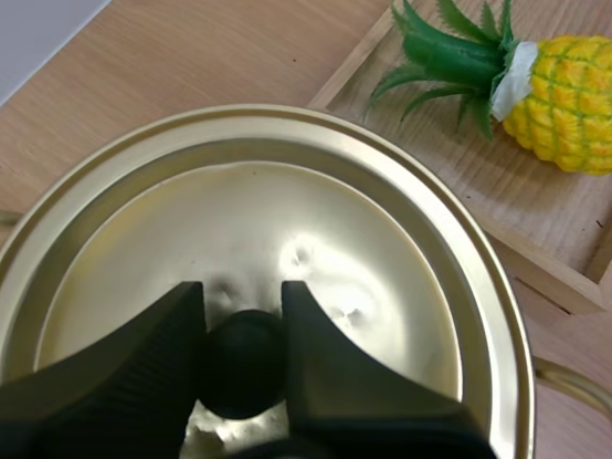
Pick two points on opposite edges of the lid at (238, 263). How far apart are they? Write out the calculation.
True size ≈ 16.0 cm
Edge pixels: (11, 238), (511, 295)
Size in pixels = √((511 − 11)² + (295 − 238)²) = 503 px
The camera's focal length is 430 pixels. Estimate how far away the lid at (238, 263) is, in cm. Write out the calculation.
Depth = focal length × true size ÷ size in pixels = 430 × 16.0 ÷ 503 = 13.7 cm
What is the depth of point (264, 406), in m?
0.113
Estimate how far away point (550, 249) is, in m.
0.206
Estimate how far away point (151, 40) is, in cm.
25.5
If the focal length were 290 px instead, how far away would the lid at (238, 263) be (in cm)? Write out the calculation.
Depth = focal length × true size ÷ size in pixels = 290 × 16.0 ÷ 503 = 9.2 cm
